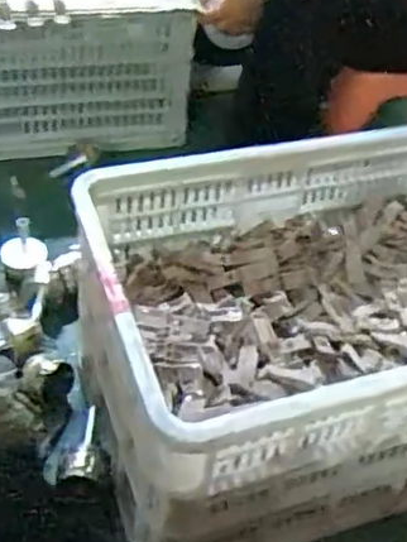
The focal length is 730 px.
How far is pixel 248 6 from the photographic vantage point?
1293 millimetres

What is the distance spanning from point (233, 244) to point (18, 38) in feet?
1.927

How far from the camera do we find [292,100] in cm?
146.2

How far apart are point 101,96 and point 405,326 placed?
2.375ft

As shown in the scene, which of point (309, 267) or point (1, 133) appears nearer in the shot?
point (309, 267)

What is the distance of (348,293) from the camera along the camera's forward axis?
1.041 m

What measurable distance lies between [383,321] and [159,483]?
1.482 ft

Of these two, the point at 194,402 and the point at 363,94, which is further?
the point at 363,94

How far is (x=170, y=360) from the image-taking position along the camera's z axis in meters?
0.813

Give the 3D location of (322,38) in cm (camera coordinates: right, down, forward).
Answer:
(22.7, -44.0, 135.6)

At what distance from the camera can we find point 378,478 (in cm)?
87.8

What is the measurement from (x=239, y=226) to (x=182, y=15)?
53.9 cm

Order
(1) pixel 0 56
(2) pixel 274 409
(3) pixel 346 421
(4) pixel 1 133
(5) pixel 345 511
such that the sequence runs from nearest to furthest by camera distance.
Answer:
1. (2) pixel 274 409
2. (3) pixel 346 421
3. (5) pixel 345 511
4. (1) pixel 0 56
5. (4) pixel 1 133

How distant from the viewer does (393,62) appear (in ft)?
4.601

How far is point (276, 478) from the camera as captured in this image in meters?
0.762

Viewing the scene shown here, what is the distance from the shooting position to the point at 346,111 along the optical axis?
1.484m

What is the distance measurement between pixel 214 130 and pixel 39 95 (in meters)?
0.364

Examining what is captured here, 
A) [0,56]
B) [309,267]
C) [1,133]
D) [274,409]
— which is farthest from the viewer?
[1,133]

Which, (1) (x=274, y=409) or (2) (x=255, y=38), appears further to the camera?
(2) (x=255, y=38)

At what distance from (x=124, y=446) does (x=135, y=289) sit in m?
0.203

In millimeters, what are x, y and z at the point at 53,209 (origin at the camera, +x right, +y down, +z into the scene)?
(-281, -116, 1363)

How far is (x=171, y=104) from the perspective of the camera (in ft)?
4.732

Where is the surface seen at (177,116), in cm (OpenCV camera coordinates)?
(-5.3, -31.3, 146.5)
